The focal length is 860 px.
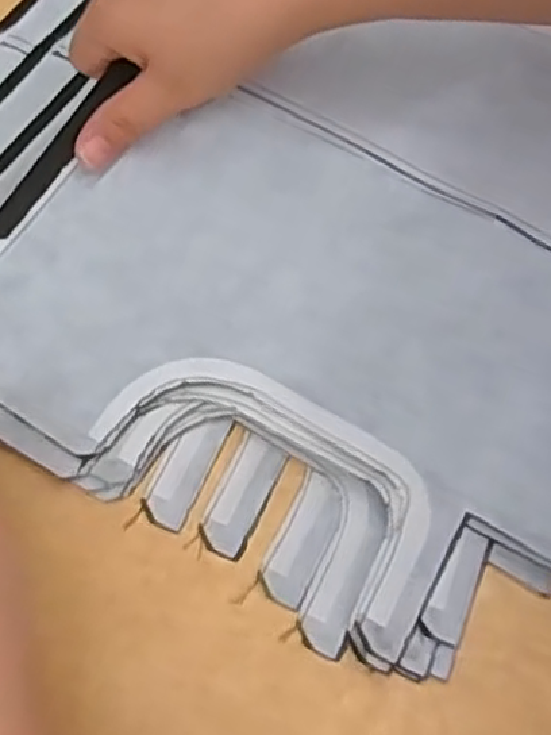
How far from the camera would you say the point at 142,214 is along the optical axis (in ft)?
1.241

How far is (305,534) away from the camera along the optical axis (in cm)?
34.8

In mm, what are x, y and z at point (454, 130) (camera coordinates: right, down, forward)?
(86, -114, 398)

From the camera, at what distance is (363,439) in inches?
13.61

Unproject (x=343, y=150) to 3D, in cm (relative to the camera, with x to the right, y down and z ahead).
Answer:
(3.2, -10.1, 38.7)

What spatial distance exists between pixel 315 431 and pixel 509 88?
204 millimetres

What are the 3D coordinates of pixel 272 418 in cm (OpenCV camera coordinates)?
(-0.1, 1.8, 35.5)

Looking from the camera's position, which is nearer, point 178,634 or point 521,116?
point 178,634

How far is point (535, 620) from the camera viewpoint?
33.2cm

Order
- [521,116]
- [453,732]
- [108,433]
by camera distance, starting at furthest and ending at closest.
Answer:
[521,116] > [108,433] > [453,732]

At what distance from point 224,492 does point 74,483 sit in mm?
58

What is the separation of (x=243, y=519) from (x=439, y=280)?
127 millimetres

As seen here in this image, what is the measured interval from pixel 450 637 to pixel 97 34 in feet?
0.918

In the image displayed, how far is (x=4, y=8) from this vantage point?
464 millimetres

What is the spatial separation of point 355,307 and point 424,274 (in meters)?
0.034

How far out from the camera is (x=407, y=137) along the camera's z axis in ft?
1.284

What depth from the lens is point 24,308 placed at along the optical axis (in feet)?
1.202

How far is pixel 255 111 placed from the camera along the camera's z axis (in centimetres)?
38.9

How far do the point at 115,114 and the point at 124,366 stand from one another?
110mm

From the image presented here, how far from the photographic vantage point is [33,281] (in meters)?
0.368

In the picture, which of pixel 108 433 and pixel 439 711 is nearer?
pixel 439 711

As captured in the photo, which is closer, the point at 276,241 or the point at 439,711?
the point at 439,711

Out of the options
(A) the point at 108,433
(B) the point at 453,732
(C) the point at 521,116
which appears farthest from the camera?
(C) the point at 521,116
